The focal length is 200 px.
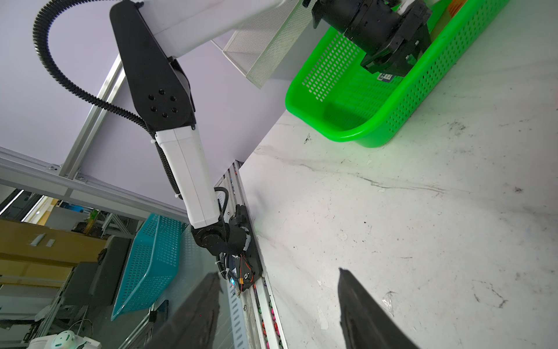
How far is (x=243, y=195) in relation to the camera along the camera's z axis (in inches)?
23.44

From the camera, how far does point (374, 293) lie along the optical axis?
263 millimetres

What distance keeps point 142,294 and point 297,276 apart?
22.56 inches

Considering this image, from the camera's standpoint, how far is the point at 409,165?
0.296 m

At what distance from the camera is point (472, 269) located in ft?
0.686

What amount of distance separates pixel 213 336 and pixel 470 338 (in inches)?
10.19

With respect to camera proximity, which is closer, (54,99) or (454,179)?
(454,179)

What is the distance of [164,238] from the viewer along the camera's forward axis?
0.714m

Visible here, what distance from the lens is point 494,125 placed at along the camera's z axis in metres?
0.244

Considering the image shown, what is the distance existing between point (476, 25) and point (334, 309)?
0.436 metres

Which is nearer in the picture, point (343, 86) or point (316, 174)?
point (316, 174)

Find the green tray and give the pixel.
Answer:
(377,132)

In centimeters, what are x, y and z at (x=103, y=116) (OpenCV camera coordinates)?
(-44.6, -12.7, 50.6)

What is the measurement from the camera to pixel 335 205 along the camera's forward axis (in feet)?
1.180

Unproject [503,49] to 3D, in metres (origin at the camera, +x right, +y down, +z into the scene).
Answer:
(0.315, -0.156, 0.271)

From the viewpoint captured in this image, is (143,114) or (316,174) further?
(316,174)

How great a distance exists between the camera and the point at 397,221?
27.8 centimetres

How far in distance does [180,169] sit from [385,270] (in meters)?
0.328
